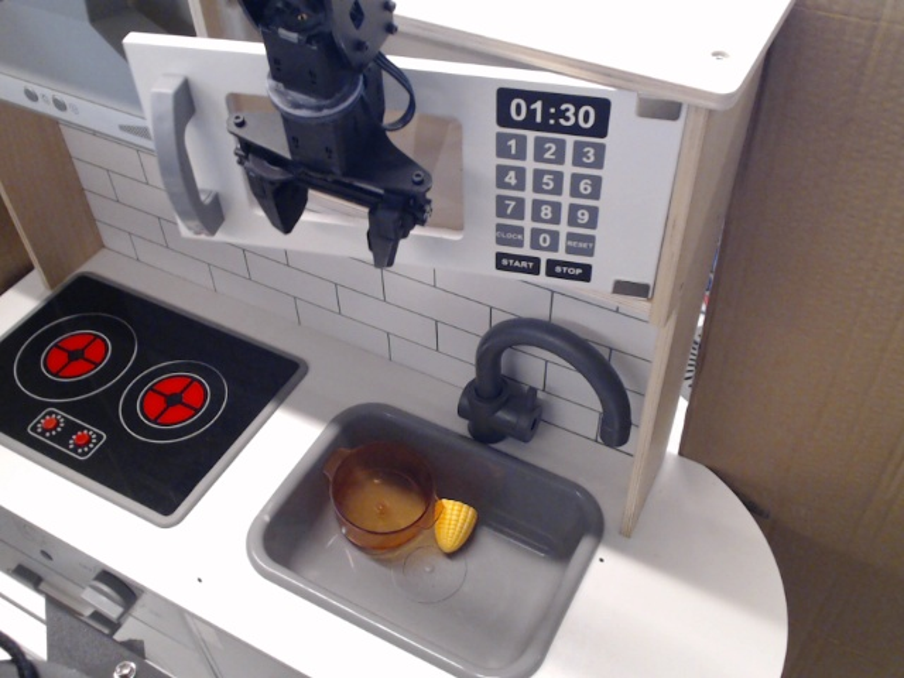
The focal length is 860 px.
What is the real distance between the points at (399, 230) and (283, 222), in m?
0.073
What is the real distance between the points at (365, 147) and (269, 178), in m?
0.051
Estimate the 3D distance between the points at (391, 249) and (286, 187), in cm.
6.5
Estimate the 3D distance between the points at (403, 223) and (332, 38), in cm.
10.8
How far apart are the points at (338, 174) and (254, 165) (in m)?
0.049
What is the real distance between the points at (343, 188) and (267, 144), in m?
0.040
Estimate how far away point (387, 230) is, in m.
0.410
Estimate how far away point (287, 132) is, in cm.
37.8
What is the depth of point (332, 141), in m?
0.371
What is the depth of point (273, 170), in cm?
41.6
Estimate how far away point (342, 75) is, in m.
0.346
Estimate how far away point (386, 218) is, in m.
0.402
